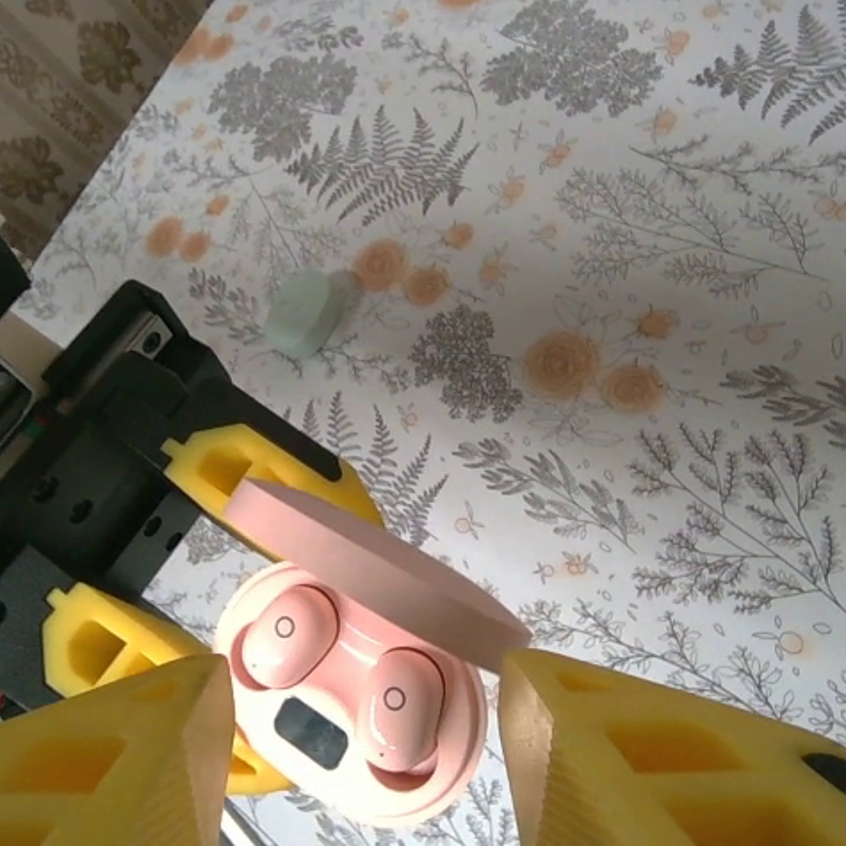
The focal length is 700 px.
Are the fingers to the right of the seated earbud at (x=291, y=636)? Answer in JSON. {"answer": true}
Considering only straight-line distance, is the lid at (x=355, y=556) more than 0.87cm from the gripper's fingertips? Answer in JSON. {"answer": true}
